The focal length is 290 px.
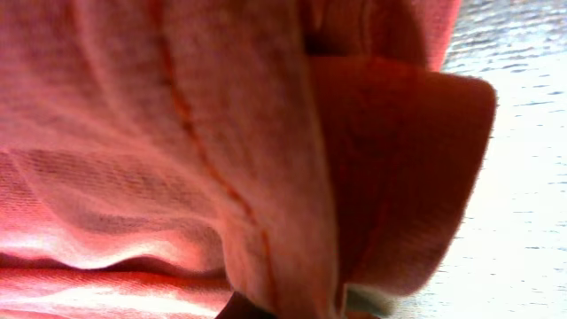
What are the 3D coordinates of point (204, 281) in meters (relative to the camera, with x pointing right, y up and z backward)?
(-0.030, -0.047, -0.110)

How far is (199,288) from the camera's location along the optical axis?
0.365 ft

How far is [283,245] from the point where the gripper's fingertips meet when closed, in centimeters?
2.8

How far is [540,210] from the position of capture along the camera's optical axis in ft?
0.216

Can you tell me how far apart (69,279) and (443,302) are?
0.145 metres

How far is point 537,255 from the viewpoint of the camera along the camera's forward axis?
75 mm

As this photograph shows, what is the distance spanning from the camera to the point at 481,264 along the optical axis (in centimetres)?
8.2

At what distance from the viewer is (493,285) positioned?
86mm

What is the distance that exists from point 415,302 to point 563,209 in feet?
0.184

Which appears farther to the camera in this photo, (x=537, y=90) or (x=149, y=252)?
(x=149, y=252)

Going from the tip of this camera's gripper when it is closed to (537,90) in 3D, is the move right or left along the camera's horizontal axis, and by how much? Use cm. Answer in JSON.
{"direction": "right", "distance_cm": 4.6}

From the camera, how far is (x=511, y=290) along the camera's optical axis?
8.6 centimetres

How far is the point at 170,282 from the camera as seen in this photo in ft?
0.374

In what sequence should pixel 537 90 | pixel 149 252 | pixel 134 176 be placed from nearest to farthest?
pixel 537 90
pixel 134 176
pixel 149 252

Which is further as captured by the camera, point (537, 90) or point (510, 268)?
point (510, 268)

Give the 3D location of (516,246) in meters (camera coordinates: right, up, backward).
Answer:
(0.062, -0.023, -0.074)

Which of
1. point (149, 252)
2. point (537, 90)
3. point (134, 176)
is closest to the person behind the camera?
point (537, 90)

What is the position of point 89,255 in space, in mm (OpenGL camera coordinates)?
(-72, -36, -107)

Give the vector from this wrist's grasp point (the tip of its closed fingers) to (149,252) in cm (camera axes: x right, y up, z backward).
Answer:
(-4.8, 0.0, -1.0)

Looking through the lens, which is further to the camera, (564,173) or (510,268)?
(510,268)

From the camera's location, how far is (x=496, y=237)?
0.074 m

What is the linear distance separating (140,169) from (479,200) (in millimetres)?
88

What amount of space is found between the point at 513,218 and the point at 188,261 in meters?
0.099

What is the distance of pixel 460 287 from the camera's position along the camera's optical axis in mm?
90

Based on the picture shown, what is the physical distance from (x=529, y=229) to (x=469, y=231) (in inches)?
0.50
